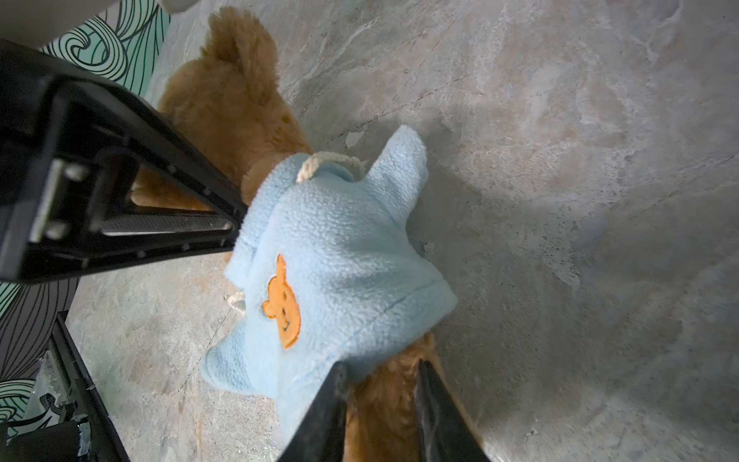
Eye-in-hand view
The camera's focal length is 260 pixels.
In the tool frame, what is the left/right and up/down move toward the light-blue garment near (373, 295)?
0.0 inches to the left, 1.0 inches up

